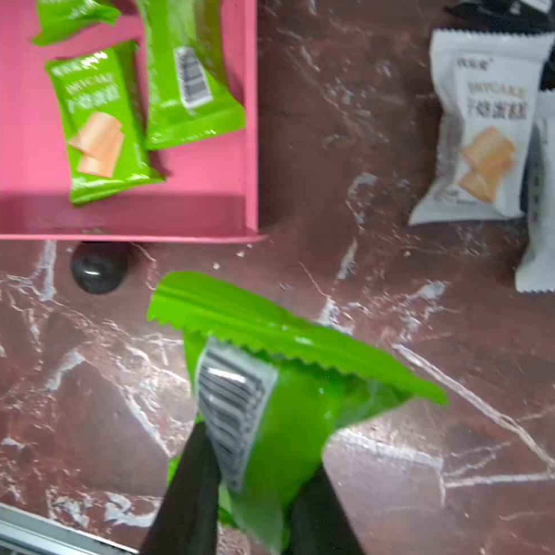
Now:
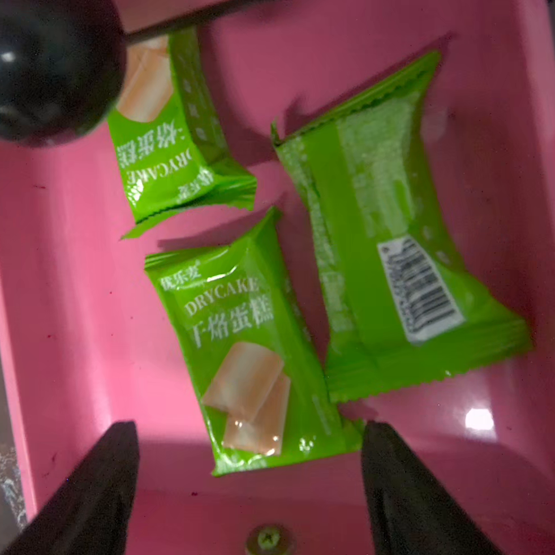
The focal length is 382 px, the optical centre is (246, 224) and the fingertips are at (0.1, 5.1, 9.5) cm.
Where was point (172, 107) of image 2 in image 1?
out of view
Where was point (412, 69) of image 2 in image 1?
out of view
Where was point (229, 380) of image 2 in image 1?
[87, 134]
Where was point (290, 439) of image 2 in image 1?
[118, 171]
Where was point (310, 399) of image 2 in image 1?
[133, 146]
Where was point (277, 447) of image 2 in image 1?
[110, 174]
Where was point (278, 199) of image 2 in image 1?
[133, 37]
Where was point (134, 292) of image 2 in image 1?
[32, 83]
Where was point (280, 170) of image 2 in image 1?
[136, 20]
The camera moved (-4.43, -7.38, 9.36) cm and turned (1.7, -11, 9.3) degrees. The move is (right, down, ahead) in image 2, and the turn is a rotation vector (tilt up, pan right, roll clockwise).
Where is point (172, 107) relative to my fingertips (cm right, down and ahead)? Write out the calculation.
Match in image 1: out of view, so can't triangulate
Depth by eye ≈ 12.2 cm
Right of the camera ≈ -2.4 cm
Down from the camera ≈ -3.5 cm
Offset = (right, down, depth) − fingertips = (-2.4, -3.5, 12.2) − (0.1, 5.1, 9.5) = (-2.5, -8.6, 2.7) cm
Between the fingers? no
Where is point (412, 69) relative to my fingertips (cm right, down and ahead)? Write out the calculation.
Match in image 1: out of view, so can't triangulate
Depth by eye ≈ 10.0 cm
Right of the camera ≈ 4.4 cm
Down from the camera ≈ -3.8 cm
Offset = (right, down, depth) − fingertips = (4.4, -3.8, 10.0) − (0.1, 5.1, 9.5) = (4.3, -8.9, 0.5) cm
Between the fingers? no
